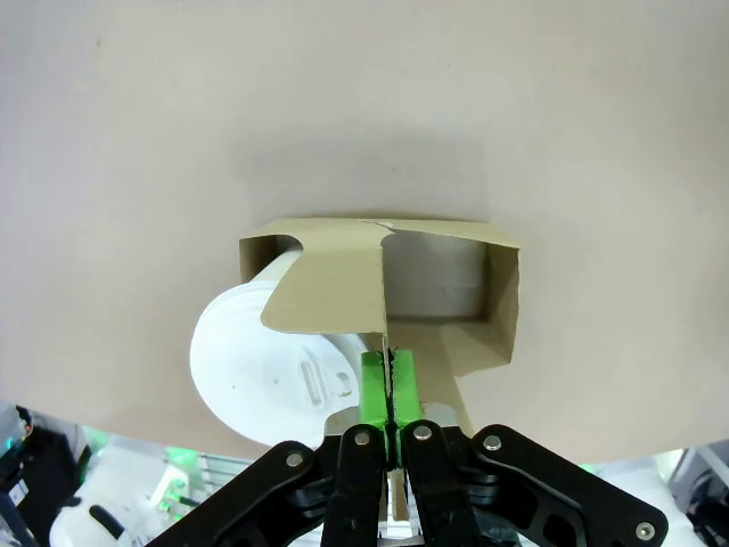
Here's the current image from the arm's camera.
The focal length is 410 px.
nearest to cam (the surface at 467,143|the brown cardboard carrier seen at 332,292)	The brown cardboard carrier seen at 332,292
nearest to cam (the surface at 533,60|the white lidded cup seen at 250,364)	The white lidded cup seen at 250,364
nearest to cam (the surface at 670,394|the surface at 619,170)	The surface at 619,170
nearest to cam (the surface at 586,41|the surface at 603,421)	The surface at 586,41
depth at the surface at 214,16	28.8cm
